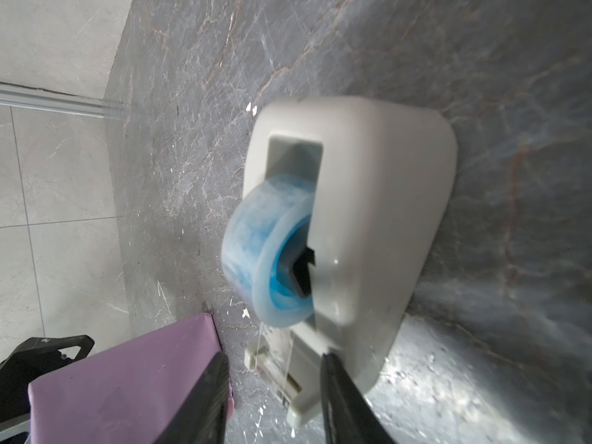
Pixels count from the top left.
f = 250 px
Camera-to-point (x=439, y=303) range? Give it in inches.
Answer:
3.8 inches
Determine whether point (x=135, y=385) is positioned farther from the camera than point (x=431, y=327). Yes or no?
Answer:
yes
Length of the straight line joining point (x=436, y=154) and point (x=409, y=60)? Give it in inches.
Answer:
1.5 inches
